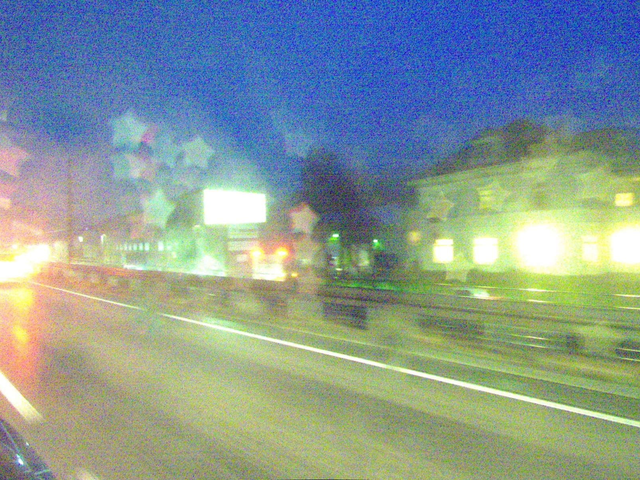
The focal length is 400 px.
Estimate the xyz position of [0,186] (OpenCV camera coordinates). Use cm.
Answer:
(-271, -44, 343)

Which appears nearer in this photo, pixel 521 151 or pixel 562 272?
pixel 562 272

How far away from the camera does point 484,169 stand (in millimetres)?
31832

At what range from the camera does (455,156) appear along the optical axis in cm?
3730

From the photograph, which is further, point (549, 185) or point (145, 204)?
point (145, 204)

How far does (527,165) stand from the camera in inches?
1178

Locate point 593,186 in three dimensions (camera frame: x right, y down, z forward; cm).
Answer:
(2053, -390, 2960)

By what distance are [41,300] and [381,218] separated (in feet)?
159

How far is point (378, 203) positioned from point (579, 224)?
29867mm

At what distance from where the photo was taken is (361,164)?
55.9 metres

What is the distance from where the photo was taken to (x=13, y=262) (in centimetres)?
1462

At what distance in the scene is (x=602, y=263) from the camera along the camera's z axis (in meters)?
30.3

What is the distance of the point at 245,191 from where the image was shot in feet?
217

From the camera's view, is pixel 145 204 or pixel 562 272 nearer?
pixel 562 272

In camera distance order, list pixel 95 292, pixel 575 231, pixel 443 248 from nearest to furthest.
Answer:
pixel 95 292, pixel 575 231, pixel 443 248

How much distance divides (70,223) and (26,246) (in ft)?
80.9

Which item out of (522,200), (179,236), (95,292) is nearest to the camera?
(95,292)

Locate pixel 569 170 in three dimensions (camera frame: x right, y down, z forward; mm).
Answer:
(17494, -4742, 27735)

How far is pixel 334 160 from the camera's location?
4841cm

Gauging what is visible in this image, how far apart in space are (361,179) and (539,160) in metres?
28.7

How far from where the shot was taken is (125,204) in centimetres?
3965

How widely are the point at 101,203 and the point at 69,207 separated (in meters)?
2.69

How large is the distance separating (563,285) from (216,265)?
42992 millimetres
